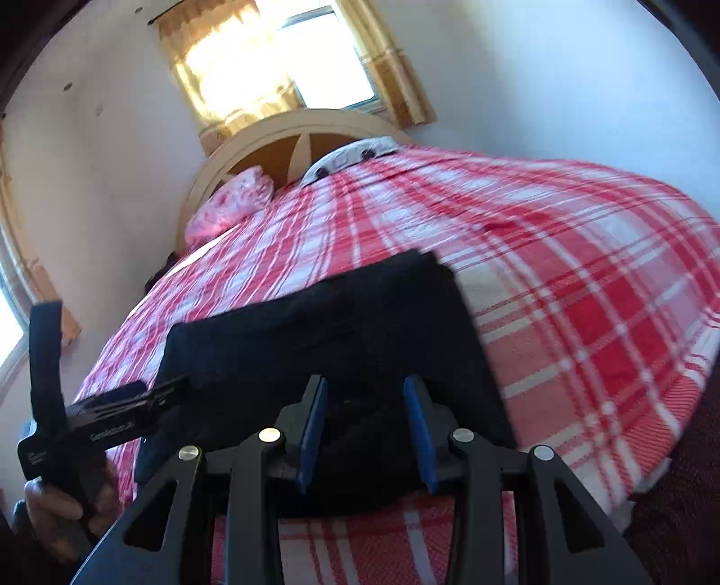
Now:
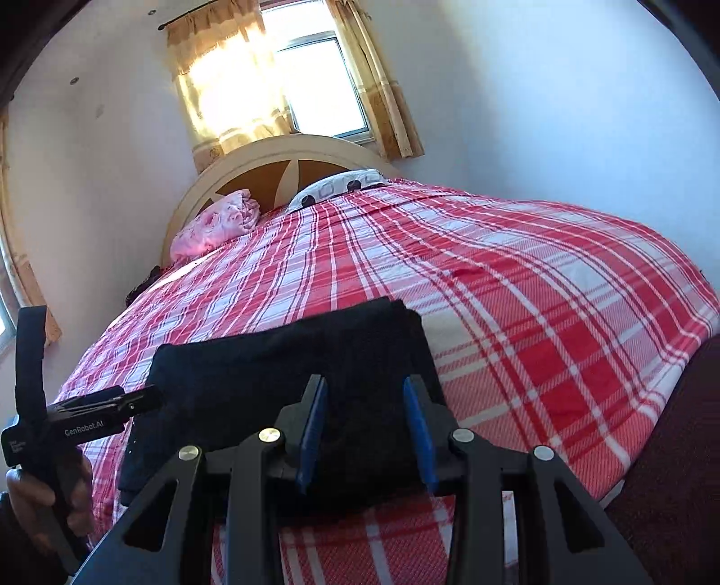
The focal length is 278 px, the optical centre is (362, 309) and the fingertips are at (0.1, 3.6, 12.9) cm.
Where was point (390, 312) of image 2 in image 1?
[419, 268]
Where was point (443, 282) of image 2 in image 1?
[474, 237]
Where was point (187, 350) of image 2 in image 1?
[203, 325]
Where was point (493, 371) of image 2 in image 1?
[539, 329]
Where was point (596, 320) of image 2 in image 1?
[639, 275]
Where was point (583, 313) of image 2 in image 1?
[625, 268]
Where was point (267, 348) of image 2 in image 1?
[287, 313]
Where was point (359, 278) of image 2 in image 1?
[382, 240]
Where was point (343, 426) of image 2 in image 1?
[363, 407]
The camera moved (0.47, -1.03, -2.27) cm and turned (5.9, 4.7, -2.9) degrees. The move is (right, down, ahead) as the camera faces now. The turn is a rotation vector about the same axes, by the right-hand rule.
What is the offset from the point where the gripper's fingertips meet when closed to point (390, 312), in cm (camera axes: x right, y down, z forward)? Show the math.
In image 1: (419, 268)
Lens distortion: too large to triangulate
Depth ~ 18.8 cm
Right of the camera = (x - centre x) * depth / focal length = (390 - 362) * 18.8 / 278 = 1.9 cm
Down from the camera = (y - centre y) * depth / focal length = (312 - 309) * 18.8 / 278 = 0.2 cm
Offset = (right, down, depth) - fingertips = (1.9, 0.2, 18.8) - (0.1, 3.6, 12.9) = (1.8, -3.4, 5.9) cm
Between the fingers? no
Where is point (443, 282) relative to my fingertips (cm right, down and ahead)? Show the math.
In image 1: (474, 237)
Lens distortion: too large to triangulate
Depth ~ 27.2 cm
Right of the camera ~ 8.2 cm
Down from the camera ~ -2.8 cm
Offset = (right, down, depth) - fingertips = (8.2, -2.8, 27.2) - (0.1, 3.6, 12.9) = (8.1, -6.4, 14.3) cm
Between the fingers? no
